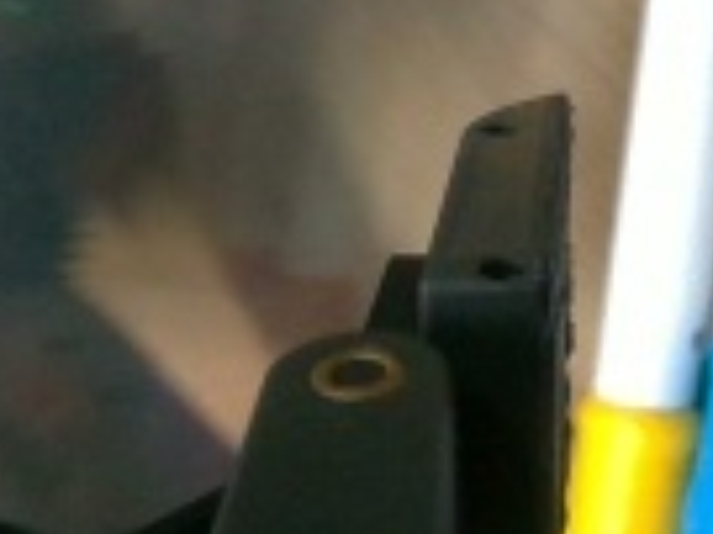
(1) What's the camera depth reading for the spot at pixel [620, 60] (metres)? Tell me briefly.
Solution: It's roughly 0.192 m from the lens.
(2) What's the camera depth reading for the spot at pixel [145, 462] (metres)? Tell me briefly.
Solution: It's roughly 0.188 m from the lens.
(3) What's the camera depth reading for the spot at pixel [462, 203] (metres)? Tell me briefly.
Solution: It's roughly 0.087 m from the lens.
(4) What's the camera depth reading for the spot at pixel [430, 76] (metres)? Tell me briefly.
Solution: It's roughly 0.218 m from the lens.
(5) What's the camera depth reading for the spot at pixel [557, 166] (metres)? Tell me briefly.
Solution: It's roughly 0.092 m from the lens.
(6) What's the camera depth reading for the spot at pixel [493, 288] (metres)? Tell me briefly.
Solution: It's roughly 0.076 m from the lens.
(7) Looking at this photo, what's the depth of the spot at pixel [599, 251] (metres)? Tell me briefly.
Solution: Looks like 0.195 m.
